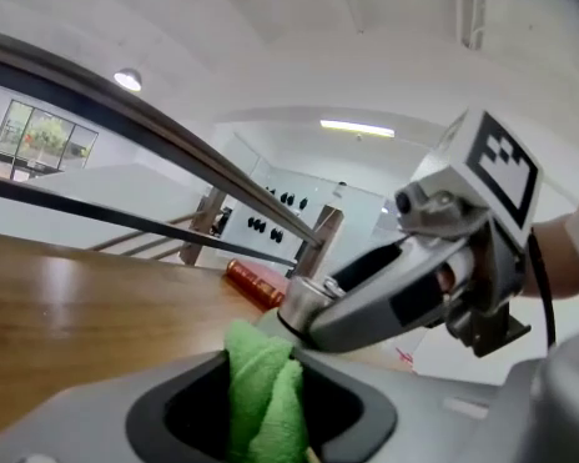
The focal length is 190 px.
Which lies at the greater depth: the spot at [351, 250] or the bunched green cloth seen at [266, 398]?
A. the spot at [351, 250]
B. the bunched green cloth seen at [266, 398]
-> A
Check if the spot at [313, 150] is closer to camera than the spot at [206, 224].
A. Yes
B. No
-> B
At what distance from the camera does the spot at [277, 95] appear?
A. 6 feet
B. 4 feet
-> A
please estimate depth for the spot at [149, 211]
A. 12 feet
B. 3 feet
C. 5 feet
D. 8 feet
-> C
